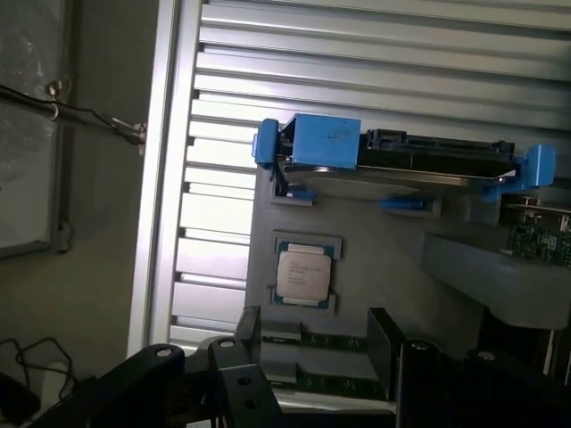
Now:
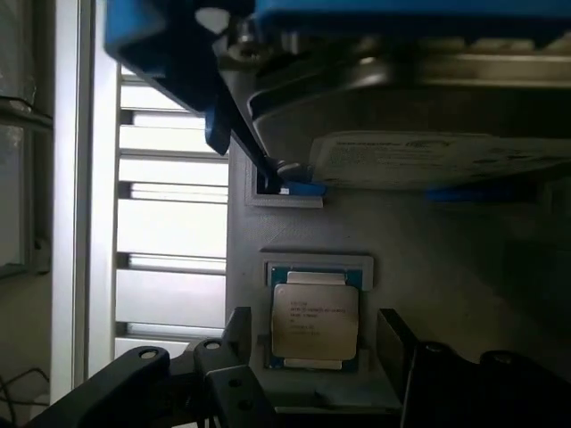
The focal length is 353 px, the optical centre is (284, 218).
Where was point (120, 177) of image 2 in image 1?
[186, 179]
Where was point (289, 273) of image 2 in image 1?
[289, 245]
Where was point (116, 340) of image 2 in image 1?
[175, 285]
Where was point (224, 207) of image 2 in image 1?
[251, 202]
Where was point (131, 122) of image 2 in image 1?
[192, 144]
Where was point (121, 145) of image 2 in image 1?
[188, 159]
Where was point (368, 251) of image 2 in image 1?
[338, 234]
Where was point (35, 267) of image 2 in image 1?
[57, 245]
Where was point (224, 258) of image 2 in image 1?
[249, 234]
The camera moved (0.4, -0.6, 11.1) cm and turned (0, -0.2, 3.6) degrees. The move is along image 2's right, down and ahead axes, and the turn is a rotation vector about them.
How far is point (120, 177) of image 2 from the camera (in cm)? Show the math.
In image 1: (186, 179)
Lens distortion: small
With the camera's turn undone = (186, 179) rotated by (0, 0.2, -3.6) degrees = (185, 185)
Shift in x = 185 - 120 = 65 px
Pixels from centre = 185 - 284 = -99 px
Depth = (focal length × move right - pixels from centre × move ahead) / shift = (353 × 0.4 - (-99) × 11.1) / 65 = (141.2 - (-1098.9)) / 65 = 1240.1 / 65 = 19.1 cm
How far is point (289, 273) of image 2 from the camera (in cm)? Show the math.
In image 1: (289, 245)
Lens distortion: small
With the camera's turn undone = (289, 245) rotated by (0, 0.2, -3.6) degrees = (292, 245)
Shift in y = 245 - 273 = -28 px
Pixels from centre = 245 - 218 = 27 px
Depth = (focal length × move down - pixels from centre × move ahead) / shift = (353 × (-0.6) - 27 × 11.1) / (-28) = (-211.8 - 299.7) / (-28) = -511.5 / (-28) = 18.3 cm
